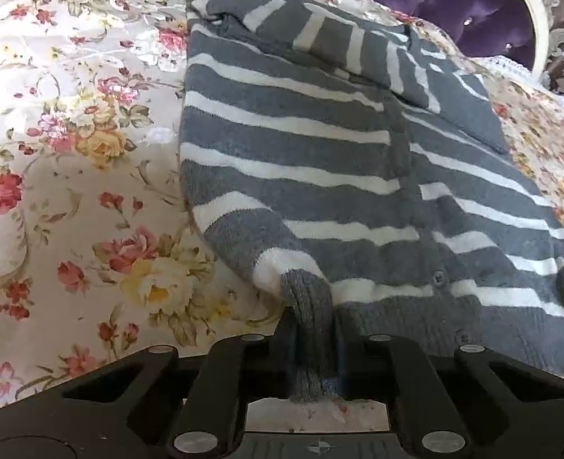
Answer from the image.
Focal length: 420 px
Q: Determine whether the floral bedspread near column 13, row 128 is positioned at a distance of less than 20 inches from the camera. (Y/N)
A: Y.
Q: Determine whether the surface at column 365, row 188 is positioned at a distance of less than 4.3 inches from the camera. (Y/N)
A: N.
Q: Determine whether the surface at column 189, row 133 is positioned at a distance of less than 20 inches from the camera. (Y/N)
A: Y.
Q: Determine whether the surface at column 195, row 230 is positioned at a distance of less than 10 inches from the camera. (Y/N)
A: Y.
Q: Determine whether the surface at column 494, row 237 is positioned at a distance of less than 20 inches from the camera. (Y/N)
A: Y.
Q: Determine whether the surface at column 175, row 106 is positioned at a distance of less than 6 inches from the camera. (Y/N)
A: N.
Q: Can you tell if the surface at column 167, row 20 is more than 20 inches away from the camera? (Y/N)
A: N.
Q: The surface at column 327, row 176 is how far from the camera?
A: About 9.0 inches.
